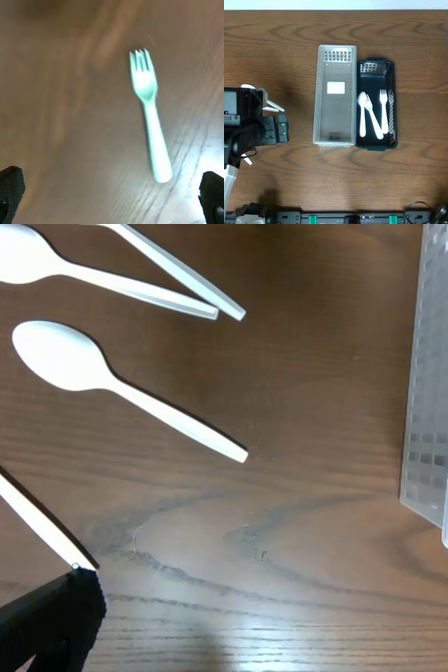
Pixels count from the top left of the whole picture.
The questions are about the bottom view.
shift to point the jaws at the thin white handle seen at (188, 279) (centimetres; use signs: + is right and up) ... (-6, 6)
depth of the thin white handle seen at (188, 279) (centimetres) ... 27
